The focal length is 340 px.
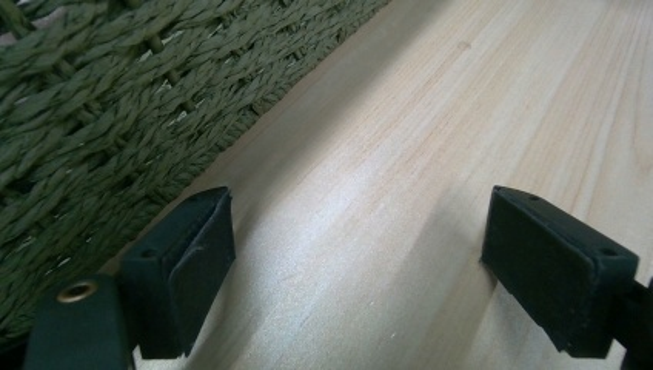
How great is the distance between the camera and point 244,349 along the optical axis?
0.09m

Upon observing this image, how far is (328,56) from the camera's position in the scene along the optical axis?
0.483ft

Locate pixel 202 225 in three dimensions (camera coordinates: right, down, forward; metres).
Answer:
(-0.028, 0.009, 0.075)

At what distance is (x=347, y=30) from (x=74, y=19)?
0.353 ft

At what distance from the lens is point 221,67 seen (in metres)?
0.10

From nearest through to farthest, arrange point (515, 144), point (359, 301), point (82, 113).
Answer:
1. point (82, 113)
2. point (359, 301)
3. point (515, 144)

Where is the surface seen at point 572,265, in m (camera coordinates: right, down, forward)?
(0.047, 0.015, 0.063)

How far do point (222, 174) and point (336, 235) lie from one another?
0.05 meters

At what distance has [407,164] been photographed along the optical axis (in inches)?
4.77

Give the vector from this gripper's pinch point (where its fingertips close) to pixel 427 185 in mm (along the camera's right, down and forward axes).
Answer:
(26, -7, 3)

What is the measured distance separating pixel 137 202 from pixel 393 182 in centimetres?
8.3

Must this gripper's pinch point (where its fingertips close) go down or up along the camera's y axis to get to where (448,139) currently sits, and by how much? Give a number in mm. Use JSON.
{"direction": "up", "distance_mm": 25}

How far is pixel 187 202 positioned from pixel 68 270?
3.4cm

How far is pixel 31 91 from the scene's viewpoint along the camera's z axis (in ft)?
0.22

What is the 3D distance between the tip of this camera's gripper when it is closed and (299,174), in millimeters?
23

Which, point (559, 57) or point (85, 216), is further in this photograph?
point (559, 57)

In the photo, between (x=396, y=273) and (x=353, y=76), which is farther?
(x=353, y=76)

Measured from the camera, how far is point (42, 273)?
77 mm

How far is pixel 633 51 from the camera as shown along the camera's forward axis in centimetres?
14.9

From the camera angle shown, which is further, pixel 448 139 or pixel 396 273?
pixel 448 139

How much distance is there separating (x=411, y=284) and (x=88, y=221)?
0.09 metres

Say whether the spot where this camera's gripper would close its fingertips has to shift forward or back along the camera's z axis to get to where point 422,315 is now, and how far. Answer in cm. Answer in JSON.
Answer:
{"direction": "back", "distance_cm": 1.7}

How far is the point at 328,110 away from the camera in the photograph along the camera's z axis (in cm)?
13.3

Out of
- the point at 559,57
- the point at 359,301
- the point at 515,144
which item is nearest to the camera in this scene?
the point at 359,301

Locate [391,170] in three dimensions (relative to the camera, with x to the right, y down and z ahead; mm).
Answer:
(23, -5, 120)

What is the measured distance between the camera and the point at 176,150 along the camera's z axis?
104 millimetres

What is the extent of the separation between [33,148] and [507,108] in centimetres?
15.2
